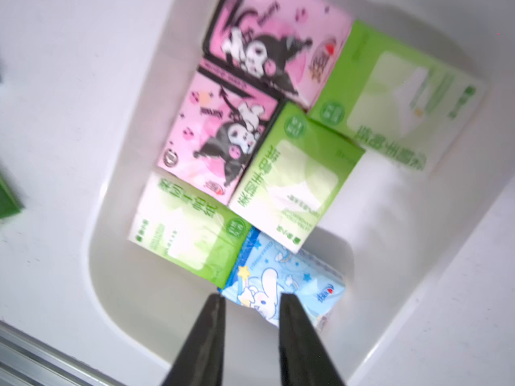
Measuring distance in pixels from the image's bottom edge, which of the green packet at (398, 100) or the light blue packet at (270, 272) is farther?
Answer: the green packet
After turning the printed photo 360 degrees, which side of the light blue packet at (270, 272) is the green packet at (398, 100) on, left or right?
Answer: right
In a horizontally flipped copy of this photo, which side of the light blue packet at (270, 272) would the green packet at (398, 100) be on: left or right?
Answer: left
